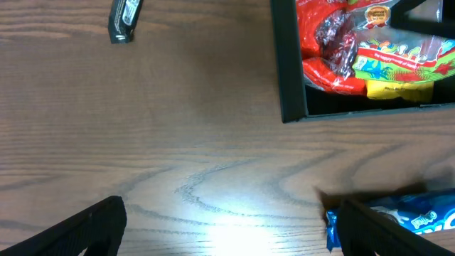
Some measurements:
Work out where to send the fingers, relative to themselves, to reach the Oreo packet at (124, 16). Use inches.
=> left by 5.1 in / up by 2.8 in / forward by 9.5 in
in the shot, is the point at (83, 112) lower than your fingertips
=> no
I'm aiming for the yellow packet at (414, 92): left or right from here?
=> right
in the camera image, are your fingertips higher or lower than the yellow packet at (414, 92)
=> lower
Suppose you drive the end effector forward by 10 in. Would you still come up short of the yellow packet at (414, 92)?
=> no
